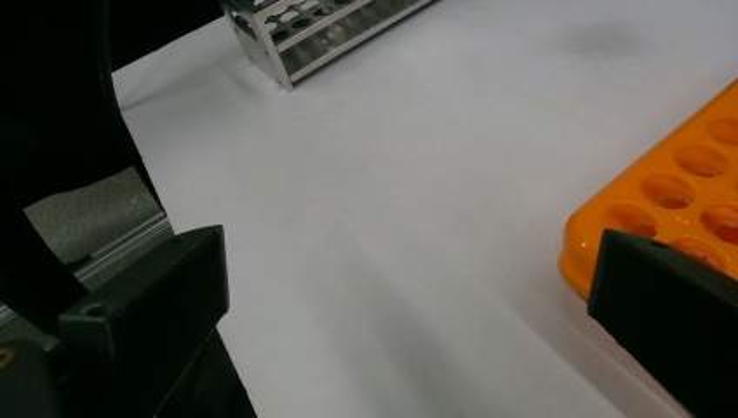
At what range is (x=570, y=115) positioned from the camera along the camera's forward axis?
25.1cm

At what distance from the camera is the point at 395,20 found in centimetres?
37.2

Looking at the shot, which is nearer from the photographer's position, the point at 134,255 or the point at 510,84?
the point at 510,84

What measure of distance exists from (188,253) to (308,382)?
13.1 cm

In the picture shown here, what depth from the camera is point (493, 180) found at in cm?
23.3

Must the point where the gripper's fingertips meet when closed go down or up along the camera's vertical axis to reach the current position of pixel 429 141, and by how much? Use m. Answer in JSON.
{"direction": "up", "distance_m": 0.054}

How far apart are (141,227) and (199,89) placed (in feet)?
3.543

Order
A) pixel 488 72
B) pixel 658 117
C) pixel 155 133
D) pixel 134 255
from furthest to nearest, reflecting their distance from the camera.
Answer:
pixel 134 255
pixel 155 133
pixel 488 72
pixel 658 117

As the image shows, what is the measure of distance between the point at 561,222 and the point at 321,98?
22.0cm

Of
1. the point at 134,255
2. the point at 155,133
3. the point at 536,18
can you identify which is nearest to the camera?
the point at 536,18

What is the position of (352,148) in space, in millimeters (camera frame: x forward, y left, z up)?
(282, 12, 45)

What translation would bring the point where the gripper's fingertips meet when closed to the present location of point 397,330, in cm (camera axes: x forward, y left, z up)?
(7.7, -0.6, -5.4)

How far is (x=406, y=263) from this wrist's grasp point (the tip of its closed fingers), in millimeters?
103

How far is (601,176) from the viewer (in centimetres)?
21.6

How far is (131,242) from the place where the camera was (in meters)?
1.238

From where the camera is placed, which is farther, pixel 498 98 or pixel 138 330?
pixel 498 98

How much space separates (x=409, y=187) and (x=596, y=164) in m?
0.111

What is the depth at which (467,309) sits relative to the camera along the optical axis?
188 millimetres

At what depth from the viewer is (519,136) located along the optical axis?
25.0cm

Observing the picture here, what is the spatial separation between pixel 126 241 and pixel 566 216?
1.388 meters

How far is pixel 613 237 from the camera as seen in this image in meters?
0.083

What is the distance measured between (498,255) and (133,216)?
1.427 m

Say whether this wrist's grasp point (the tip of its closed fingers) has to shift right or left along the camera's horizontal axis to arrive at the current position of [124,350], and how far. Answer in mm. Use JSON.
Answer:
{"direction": "left", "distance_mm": 47}

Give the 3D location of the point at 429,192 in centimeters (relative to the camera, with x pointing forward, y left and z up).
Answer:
(23.9, -3.8, 1.0)

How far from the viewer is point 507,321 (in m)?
0.179

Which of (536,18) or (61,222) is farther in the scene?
(61,222)

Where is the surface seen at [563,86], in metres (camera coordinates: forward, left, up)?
(0.270, -0.140, 0.088)
